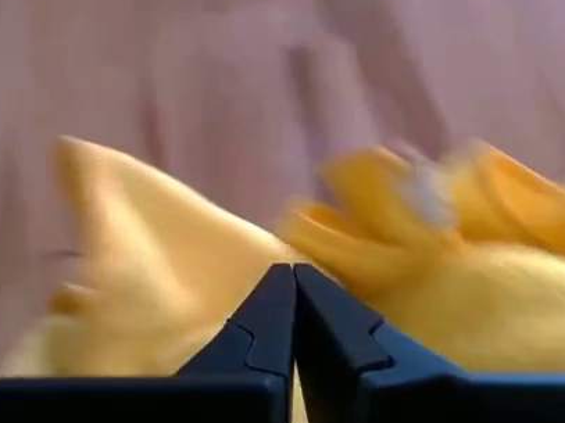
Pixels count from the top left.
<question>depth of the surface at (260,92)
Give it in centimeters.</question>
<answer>30 cm</answer>
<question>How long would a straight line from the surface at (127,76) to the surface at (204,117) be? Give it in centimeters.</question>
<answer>7 cm</answer>
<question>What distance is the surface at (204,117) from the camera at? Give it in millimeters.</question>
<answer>294 mm</answer>
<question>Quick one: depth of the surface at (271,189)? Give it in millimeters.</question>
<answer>279 mm</answer>
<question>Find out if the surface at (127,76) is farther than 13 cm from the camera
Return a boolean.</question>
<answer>true</answer>
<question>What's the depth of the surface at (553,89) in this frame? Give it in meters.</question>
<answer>0.29 m</answer>
